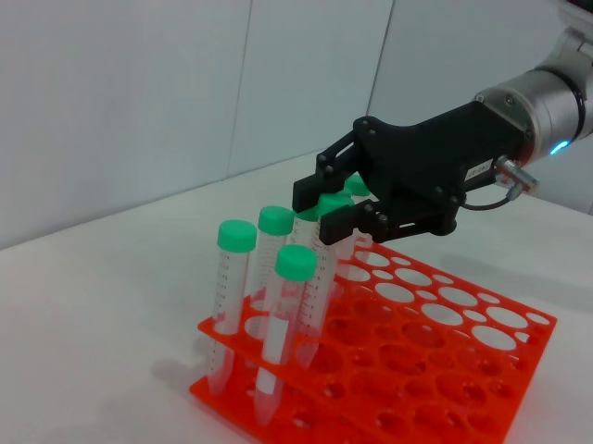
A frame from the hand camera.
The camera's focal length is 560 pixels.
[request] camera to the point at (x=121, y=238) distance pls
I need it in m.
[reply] 0.512 meters.
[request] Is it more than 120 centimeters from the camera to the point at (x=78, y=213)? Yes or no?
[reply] No.
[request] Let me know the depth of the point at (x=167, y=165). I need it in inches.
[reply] 23.8 inches.
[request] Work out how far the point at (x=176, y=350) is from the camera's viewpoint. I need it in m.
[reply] 0.384 meters.
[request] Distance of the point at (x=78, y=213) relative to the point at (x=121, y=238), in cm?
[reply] 4.8 centimeters.
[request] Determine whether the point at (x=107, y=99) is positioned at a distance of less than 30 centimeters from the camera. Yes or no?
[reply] No.
